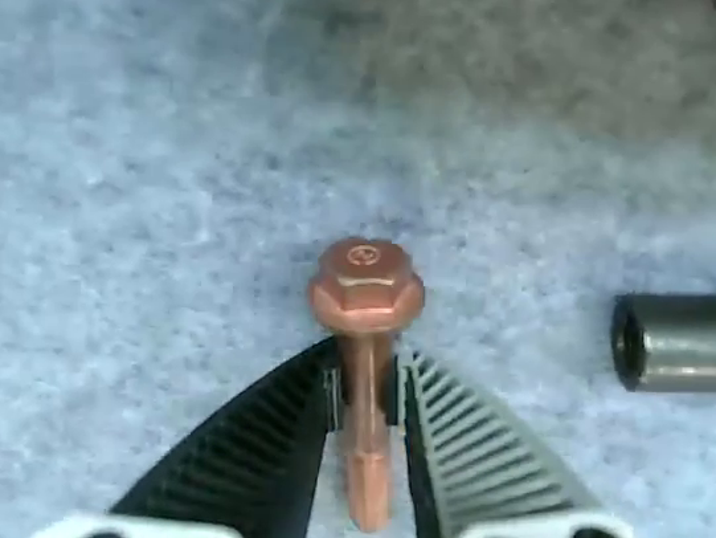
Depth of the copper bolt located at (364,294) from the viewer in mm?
98 mm
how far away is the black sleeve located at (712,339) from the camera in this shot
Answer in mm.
95 mm
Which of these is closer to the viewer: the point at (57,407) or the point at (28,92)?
the point at (28,92)
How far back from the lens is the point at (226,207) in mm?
106 mm
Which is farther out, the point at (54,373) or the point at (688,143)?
the point at (54,373)
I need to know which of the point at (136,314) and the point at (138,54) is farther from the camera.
the point at (136,314)
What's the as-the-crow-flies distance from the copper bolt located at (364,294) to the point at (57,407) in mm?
79 mm
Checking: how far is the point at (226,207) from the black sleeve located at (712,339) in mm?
84 mm
